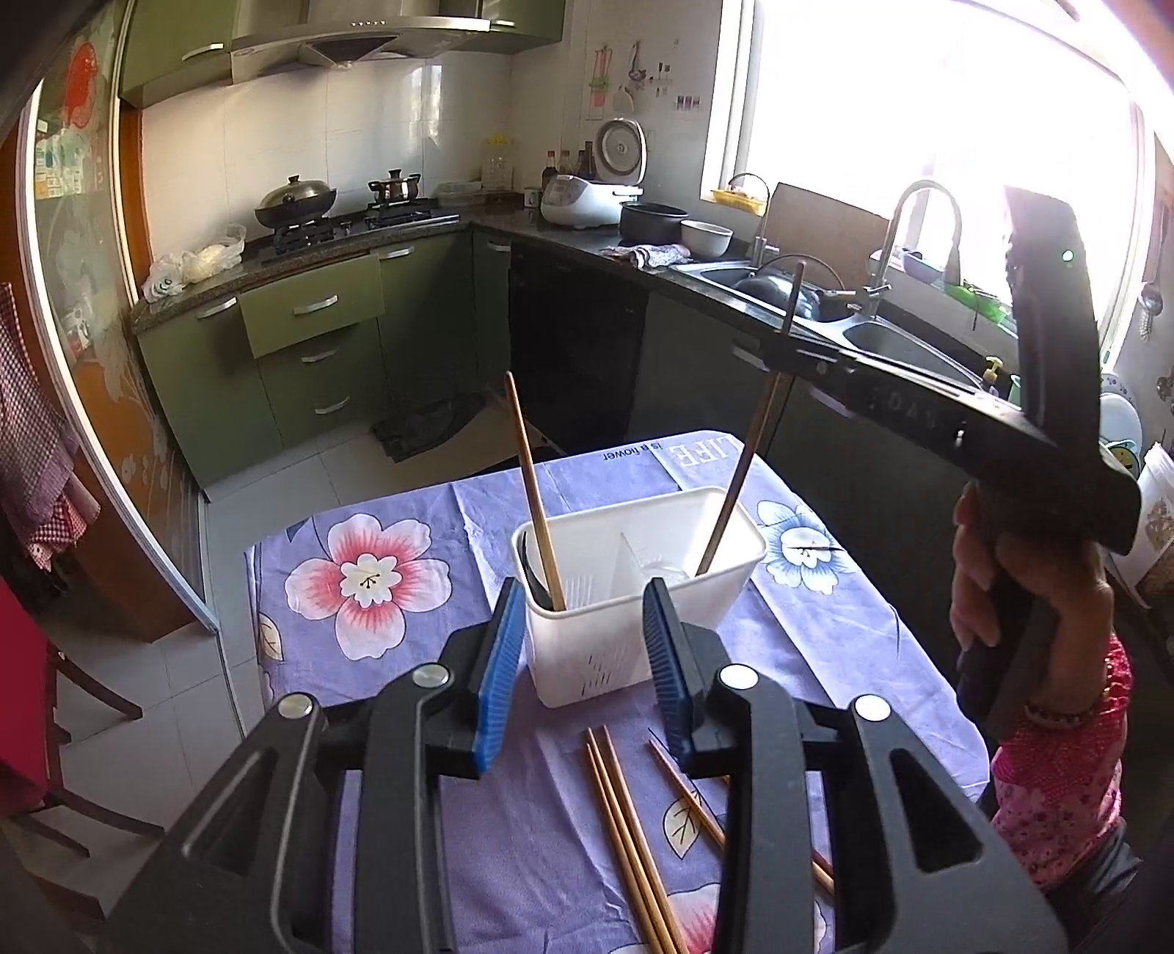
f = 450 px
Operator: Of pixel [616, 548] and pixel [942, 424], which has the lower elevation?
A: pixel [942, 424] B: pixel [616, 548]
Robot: B
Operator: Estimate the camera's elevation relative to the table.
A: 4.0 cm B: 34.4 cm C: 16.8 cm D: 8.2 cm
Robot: B
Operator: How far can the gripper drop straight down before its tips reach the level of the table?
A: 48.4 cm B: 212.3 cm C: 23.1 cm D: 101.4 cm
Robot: C
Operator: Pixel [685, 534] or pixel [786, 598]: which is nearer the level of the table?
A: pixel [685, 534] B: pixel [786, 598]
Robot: B
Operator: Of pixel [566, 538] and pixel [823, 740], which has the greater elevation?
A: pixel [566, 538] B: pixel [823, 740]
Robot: B
